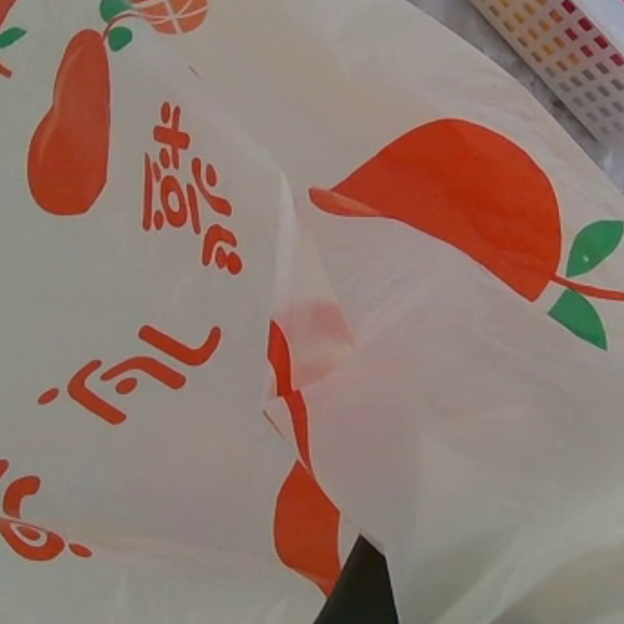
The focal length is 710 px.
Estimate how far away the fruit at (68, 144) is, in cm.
23.1
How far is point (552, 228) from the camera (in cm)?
14.4
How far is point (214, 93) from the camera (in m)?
0.193
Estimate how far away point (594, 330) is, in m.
0.129
